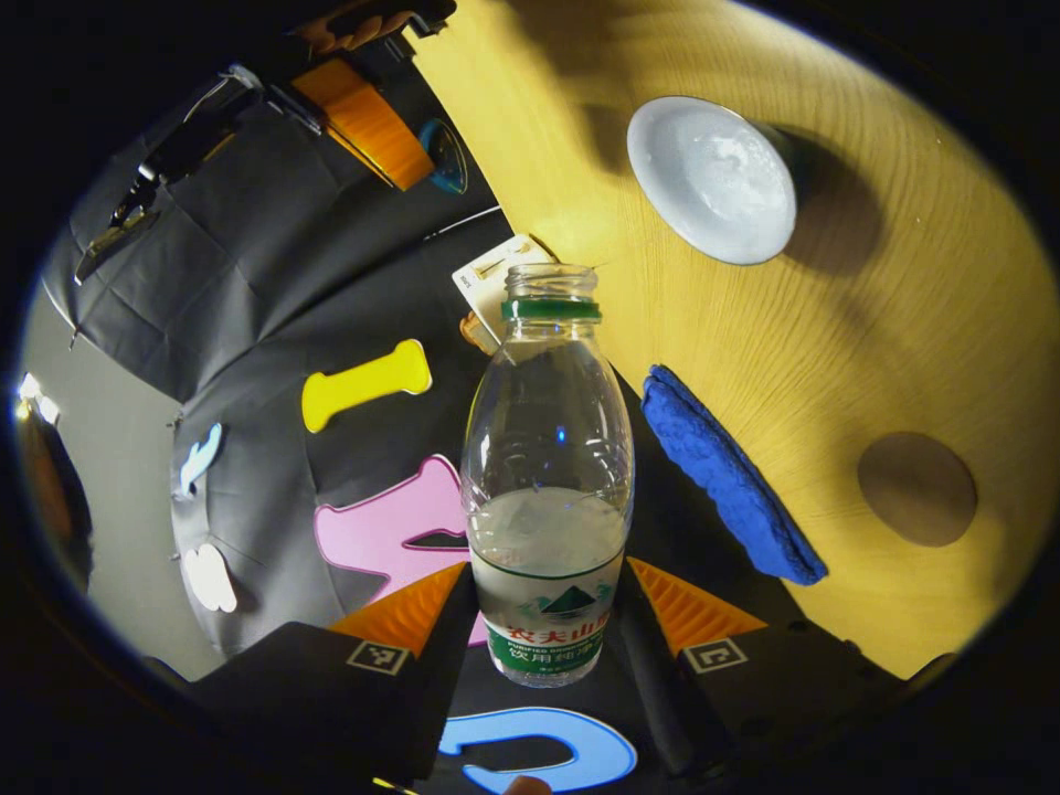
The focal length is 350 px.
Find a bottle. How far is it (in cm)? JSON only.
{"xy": [549, 448], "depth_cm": 9.6}
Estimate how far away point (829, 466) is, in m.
0.161
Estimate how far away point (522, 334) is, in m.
0.100
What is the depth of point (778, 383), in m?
0.175
